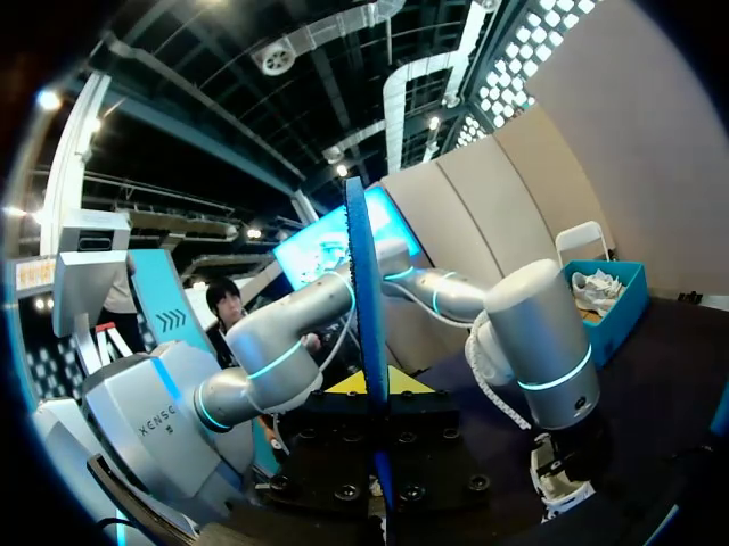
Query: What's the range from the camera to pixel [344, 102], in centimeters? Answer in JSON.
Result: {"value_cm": 381.1}
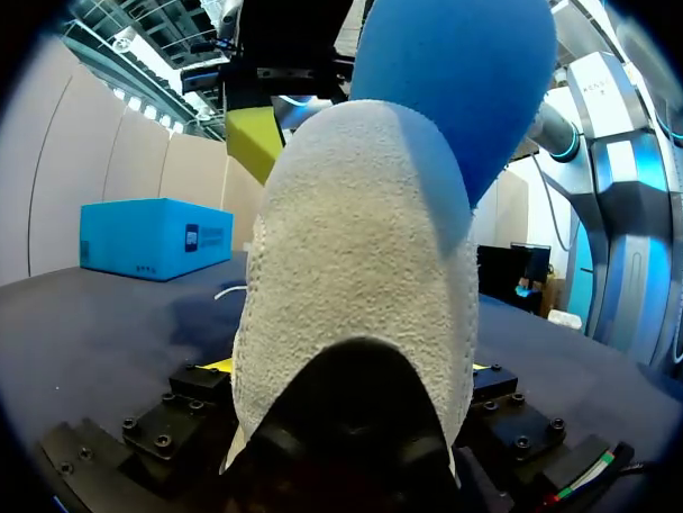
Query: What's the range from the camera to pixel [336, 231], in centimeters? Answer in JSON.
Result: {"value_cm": 4.6}
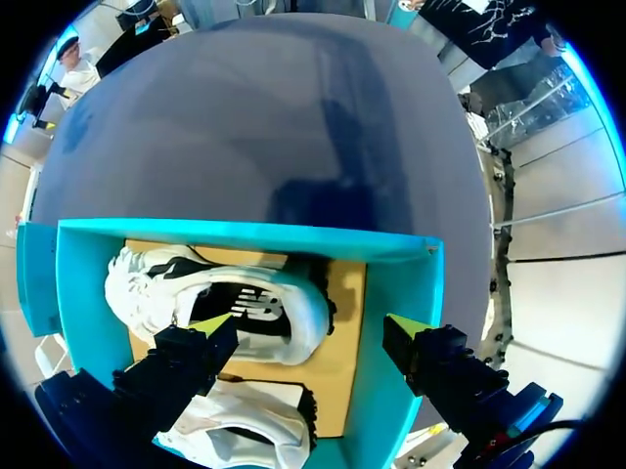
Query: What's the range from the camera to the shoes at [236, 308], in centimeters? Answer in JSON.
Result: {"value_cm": 18.6}
